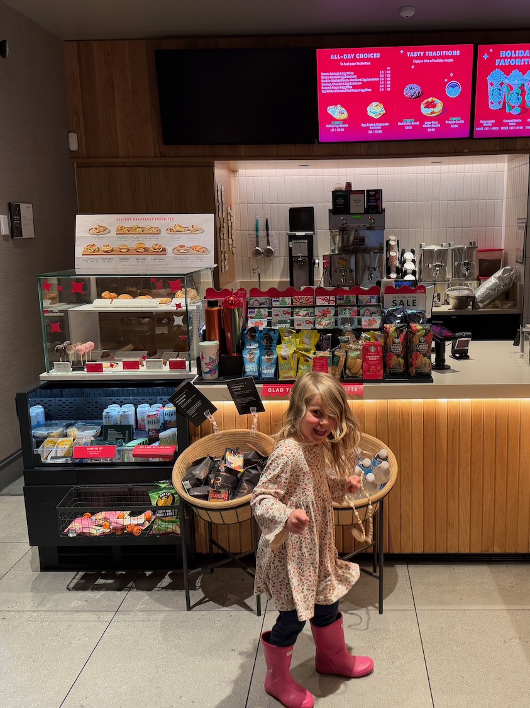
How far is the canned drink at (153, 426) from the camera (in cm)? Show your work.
Edges: (151, 408), (151, 440)
Actual span ≈ 15.6 cm
Span in the image = 440 - 408 = 32 px
Focal length ≈ 660 px
Depth = focal length · actual span / span in the image = 660 · 15.6 / 32 = 321.8 cm
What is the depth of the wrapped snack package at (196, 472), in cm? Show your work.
Edges: (209, 456), (188, 489)
Actual span ≈ 16.9 cm
Span in the image = √((209 - 188)² + (489 - 456)²) = 39 px
Depth = focal length · actual span / span in the image = 660 · 16.9 / 39 = 286.0 cm
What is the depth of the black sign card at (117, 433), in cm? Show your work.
Edges: (101, 435), (133, 435)
Actual span ≈ 15.3 cm
Span in the image = 133 - 101 = 32 px
Depth = focal length · actual span / span in the image = 660 · 15.3 / 32 = 315.6 cm
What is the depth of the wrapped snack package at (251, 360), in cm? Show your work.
Edges: (254, 345), (254, 377)
Actual span ≈ 15.5 cm
Span in the image = 377 - 345 = 32 px
Depth = focal length · actual span / span in the image = 660 · 15.5 / 32 = 319.7 cm
